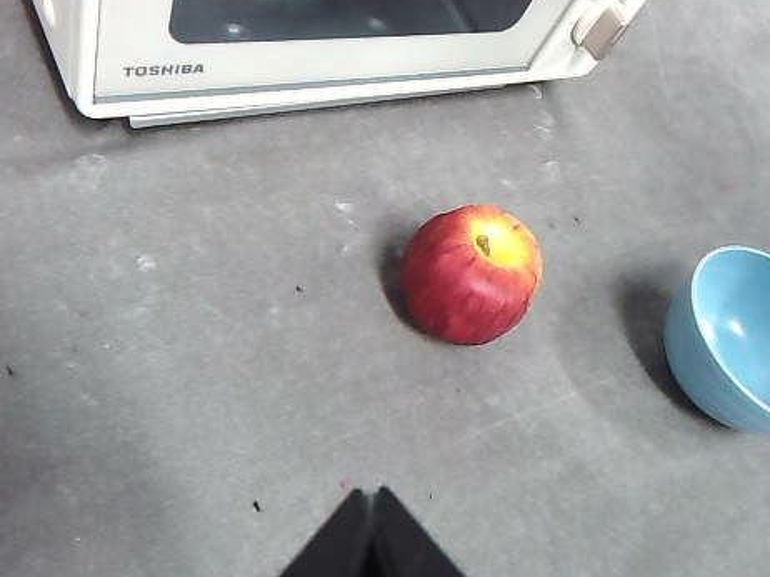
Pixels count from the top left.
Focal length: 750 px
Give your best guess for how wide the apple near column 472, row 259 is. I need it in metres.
0.071 m

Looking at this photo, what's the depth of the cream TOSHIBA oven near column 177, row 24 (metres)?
0.359 m

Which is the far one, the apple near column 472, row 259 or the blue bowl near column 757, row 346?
the blue bowl

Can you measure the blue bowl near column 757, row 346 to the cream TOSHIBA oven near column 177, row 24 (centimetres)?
40.4 cm

